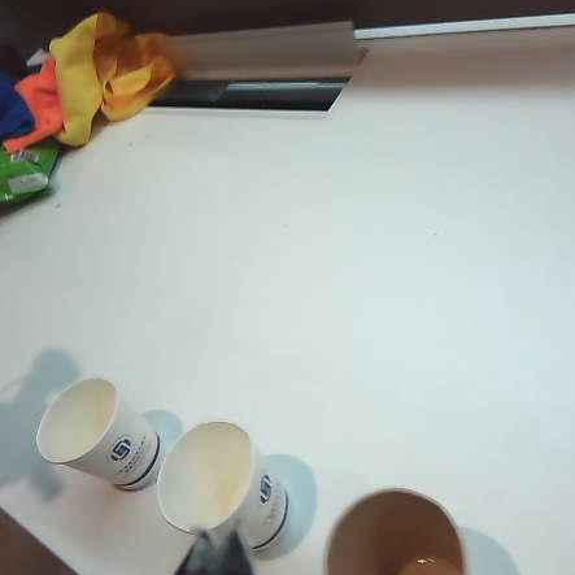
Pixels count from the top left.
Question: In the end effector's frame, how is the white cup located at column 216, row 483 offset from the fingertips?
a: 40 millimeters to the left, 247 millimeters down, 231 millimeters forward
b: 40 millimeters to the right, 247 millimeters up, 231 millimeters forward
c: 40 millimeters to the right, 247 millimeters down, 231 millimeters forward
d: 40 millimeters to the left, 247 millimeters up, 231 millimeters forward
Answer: a: 40 millimeters to the left, 247 millimeters down, 231 millimeters forward

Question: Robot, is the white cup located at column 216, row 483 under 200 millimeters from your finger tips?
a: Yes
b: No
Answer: b: No

